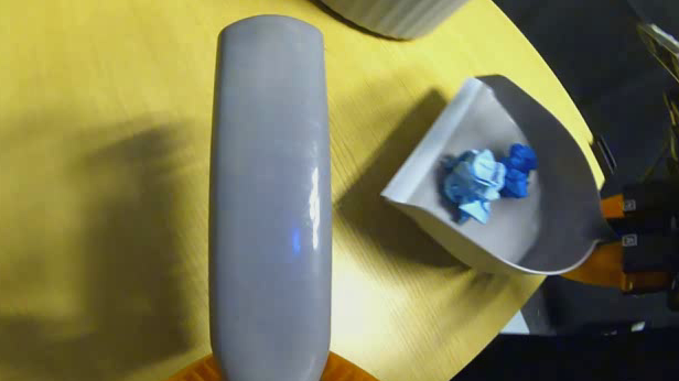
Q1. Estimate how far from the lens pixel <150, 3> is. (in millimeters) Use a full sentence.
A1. The camera sees pixel <150, 3> at a depth of 215 millimeters.

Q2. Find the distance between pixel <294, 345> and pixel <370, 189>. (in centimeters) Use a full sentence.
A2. Going straight from pixel <294, 345> to pixel <370, 189> covers 15.1 centimeters.

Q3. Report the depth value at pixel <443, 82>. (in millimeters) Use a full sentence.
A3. Pixel <443, 82> lies at roughly 288 millimeters from the camera.

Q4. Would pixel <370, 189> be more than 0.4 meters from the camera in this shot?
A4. No.

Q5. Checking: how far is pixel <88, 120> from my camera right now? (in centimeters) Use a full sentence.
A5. Pixel <88, 120> lies at roughly 17.2 centimeters from the camera.

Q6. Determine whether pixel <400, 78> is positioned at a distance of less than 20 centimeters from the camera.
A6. No.

